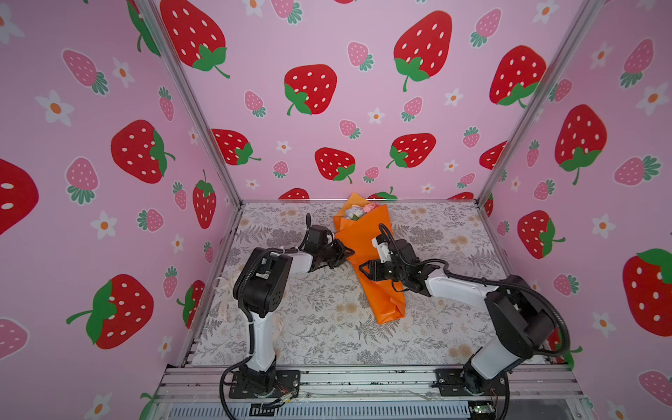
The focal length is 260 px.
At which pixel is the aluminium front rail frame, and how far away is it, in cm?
(189, 391), 75.0 cm
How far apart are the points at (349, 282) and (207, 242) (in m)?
0.59
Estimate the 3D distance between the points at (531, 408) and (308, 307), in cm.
71.6
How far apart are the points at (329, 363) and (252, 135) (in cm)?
87.8
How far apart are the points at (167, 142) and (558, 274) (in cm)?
129.1
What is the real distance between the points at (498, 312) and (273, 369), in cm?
55.4
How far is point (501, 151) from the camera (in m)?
1.07
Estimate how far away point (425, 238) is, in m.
1.10
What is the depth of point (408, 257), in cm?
71.2
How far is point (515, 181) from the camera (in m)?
1.04
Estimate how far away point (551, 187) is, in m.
0.85
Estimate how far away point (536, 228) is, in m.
0.92
